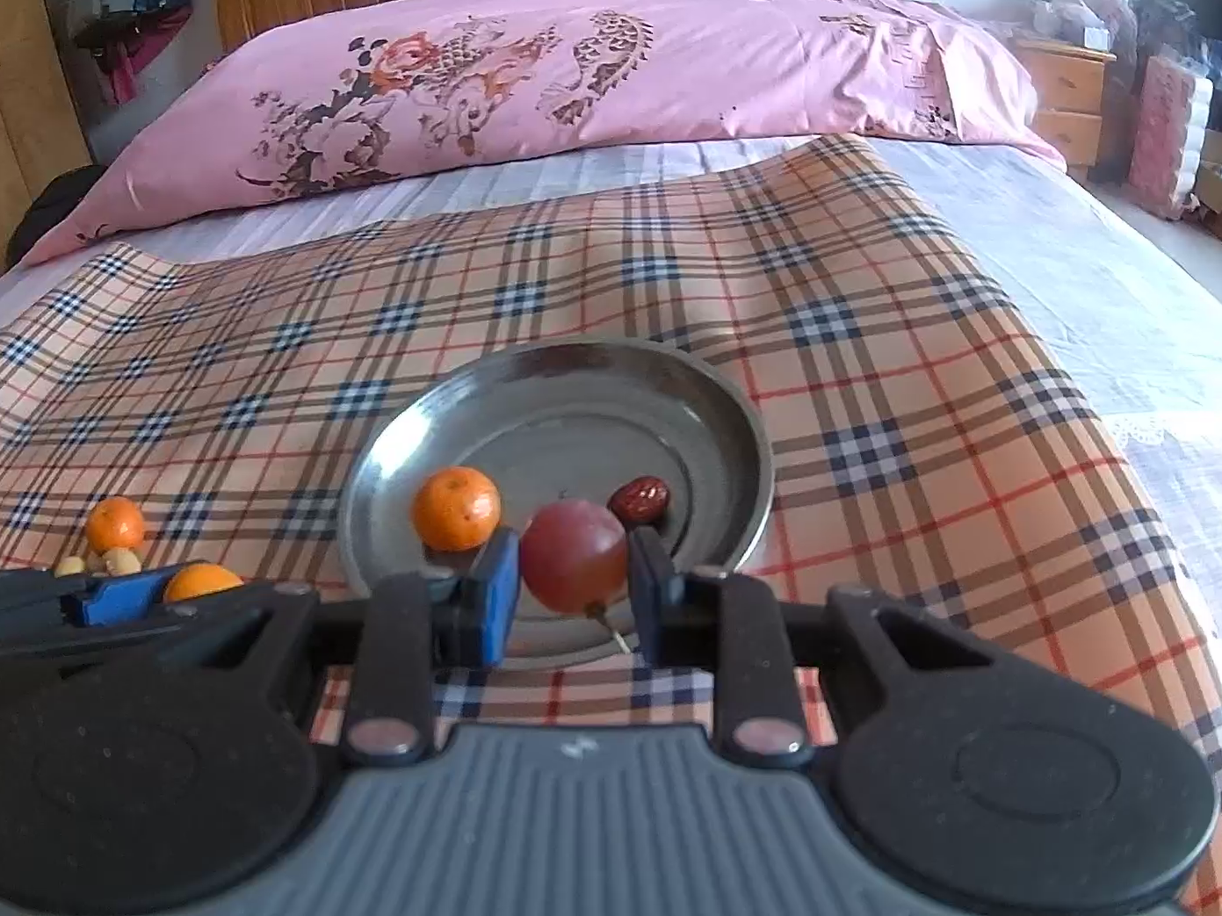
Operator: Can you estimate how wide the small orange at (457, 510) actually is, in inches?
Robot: 1.7
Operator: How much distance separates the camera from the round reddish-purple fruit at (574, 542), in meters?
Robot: 0.131
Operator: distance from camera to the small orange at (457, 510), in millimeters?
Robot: 296
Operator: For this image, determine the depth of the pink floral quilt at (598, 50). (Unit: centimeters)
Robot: 79.9
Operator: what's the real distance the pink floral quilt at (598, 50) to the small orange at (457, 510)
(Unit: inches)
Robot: 28.5
